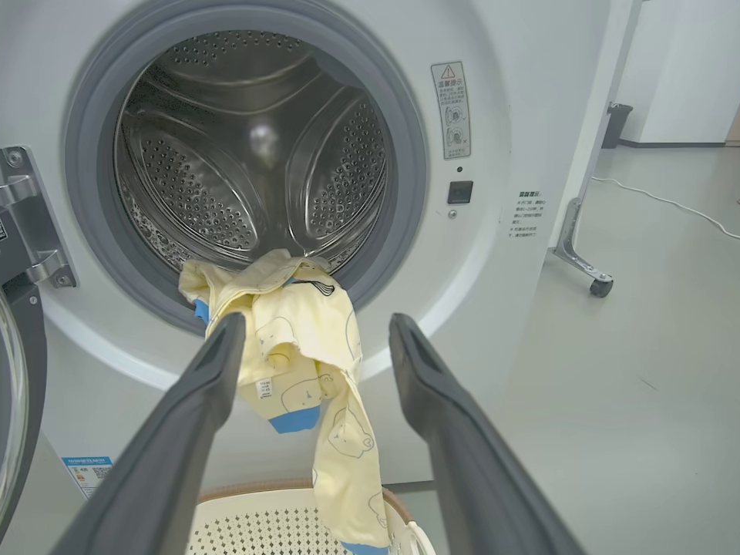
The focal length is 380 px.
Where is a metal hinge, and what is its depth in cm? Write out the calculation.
Pixel: (18, 197)
Edges: (3, 149), (49, 281)
Size in the image = sqrt((49 - 3)**2 + (281 - 149)**2) = 140 px
Actual size ~ 12.4 cm
Distance from the camera = focal length * actual size / size in the image = 380 * 12.4 / 140 = 33.7 cm
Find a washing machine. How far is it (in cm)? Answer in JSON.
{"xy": [111, 139], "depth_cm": 33.9}
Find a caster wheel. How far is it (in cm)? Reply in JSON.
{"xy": [601, 287], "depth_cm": 105.0}
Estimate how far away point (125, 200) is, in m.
0.410
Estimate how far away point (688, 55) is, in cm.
229.6
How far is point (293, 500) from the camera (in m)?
0.470
